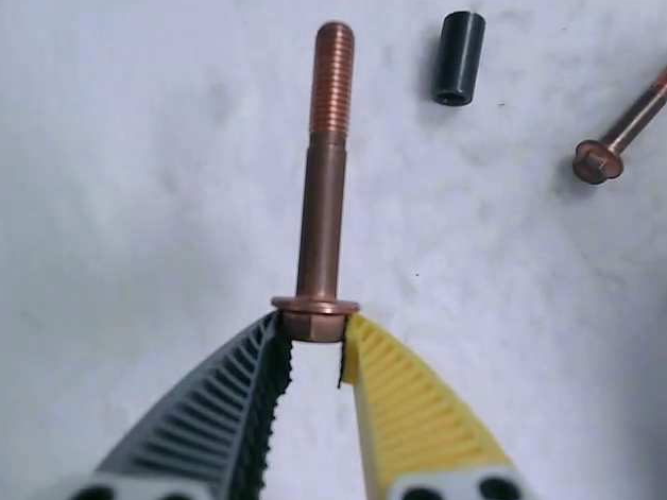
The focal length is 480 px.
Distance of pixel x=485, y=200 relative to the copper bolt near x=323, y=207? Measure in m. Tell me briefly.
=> The distance is about 0.11 m.
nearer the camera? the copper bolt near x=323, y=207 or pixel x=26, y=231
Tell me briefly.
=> The copper bolt near x=323, y=207, by the look of it.
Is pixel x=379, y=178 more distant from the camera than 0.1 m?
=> yes
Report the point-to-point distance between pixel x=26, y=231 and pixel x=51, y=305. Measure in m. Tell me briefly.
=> About 0.04 m apart.
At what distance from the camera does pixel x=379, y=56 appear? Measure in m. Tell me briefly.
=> Roughly 0.21 m.
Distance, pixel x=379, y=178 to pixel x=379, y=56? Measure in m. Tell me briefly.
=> ~0.05 m
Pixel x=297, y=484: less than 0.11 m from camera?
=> no
